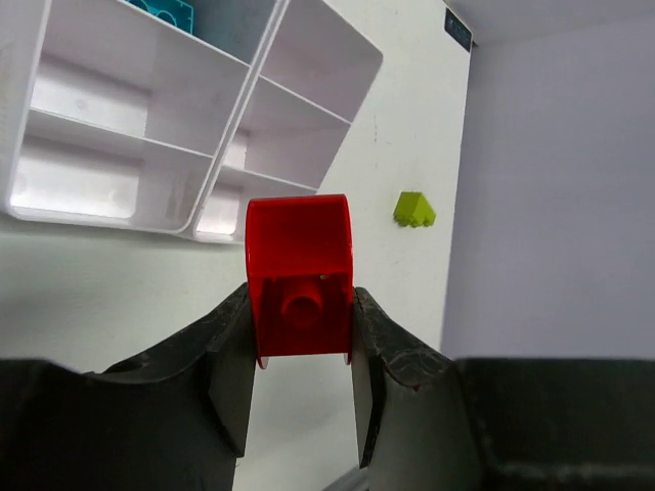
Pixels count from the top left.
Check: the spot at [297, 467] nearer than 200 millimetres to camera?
no
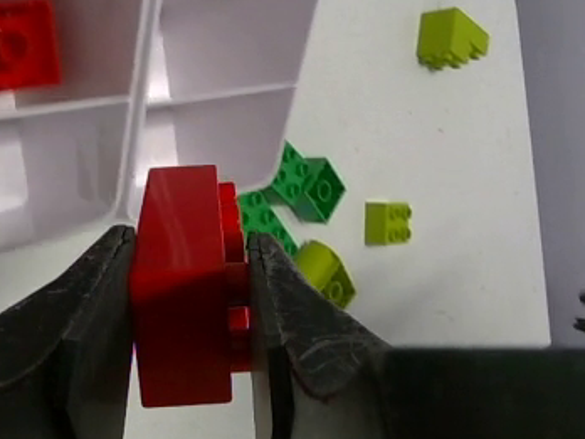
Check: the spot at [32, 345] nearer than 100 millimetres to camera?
yes
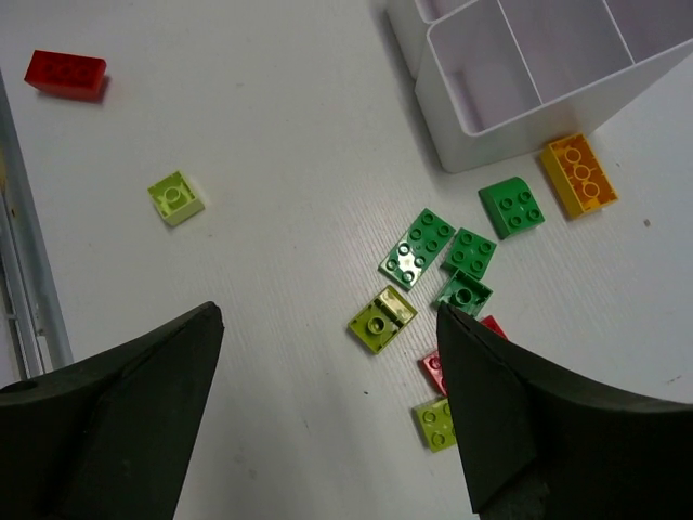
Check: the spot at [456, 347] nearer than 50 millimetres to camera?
no
